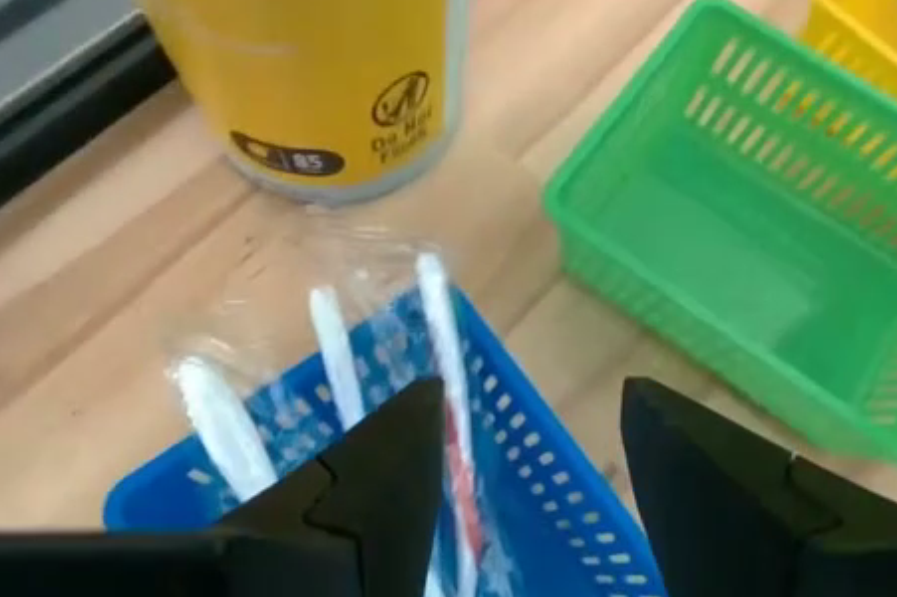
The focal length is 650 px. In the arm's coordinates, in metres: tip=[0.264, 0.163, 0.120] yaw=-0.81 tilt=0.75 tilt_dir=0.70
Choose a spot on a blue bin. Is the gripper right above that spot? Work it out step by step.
Blue bin: pixel (589, 594)
Going straight down, the gripper lands at: (497, 479)
Gap right in the image ≈ 0.028 m
Gap up in the image ≈ -0.032 m
Image right, in the arm's axes = (cos(yaw), sin(yaw)) = (cos(-0.81), sin(-0.81)) = (0.689, -0.724)
Image up, in the arm's axes = (-sin(yaw), cos(yaw)) = (0.724, 0.689)
Move = gap right · image right + gap up · image up = 0.028 · (0.689, -0.724) + (-0.032) · (0.724, 0.689) = (-0.004, -0.042) m
Goal = tip + move = (0.264, 0.163) + (-0.004, -0.042) = (0.260, 0.121) m
Length of the move = √((-0.004)² + (-0.042)²) = 0.042 m
Lined up (within 0.02 m)? 0.042 ≥ 0.02, so no
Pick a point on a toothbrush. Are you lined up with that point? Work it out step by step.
Toothbrush: pixel (436, 291)
Going straight down, the gripper lands at: (497, 479)
Gap right in the image ≈ -0.020 m
Gap up in the image ≈ 0.046 m
Image right, in the arm's axes = (cos(yaw), sin(yaw)) = (cos(-0.81), sin(-0.81)) = (0.689, -0.724)
Image up, in the arm's axes = (-sin(yaw), cos(yaw)) = (0.724, 0.689)
Move = gap right · image right + gap up · image up = -0.020 · (0.689, -0.724) + 0.046 · (0.724, 0.689) = (0.020, 0.046) m
Goal = tip + move = (0.264, 0.163) + (0.020, 0.046) = (0.284, 0.209) m
Length of the move = √(0.020² + 0.046²) = 0.050 m
Lined up (within 0.02 m)? 0.050 ≥ 0.02, so no
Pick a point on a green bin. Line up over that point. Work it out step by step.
Green bin: pixel (788, 223)
Going straight down, the gripper lands at: (497, 479)
Gap right in the image ≈ 0.125 m
Gap up in the image ≈ 0.108 m
Image right, in the arm's axes = (cos(yaw), sin(yaw)) = (cos(-0.81), sin(-0.81)) = (0.689, -0.724)
Image up, in the arm's axes = (-sin(yaw), cos(yaw)) = (0.724, 0.689)
Move = gap right · image right + gap up · image up = 0.125 · (0.689, -0.724) + 0.108 · (0.724, 0.689) = (0.164, -0.016) m
Goal = tip + move = (0.264, 0.163) + (0.164, -0.016) = (0.428, 0.147) m
Length of the move = √(0.164² + (-0.016)²) = 0.165 m
Lined up before the move (within 0.02 m)? 0.165 ≥ 0.02, so no
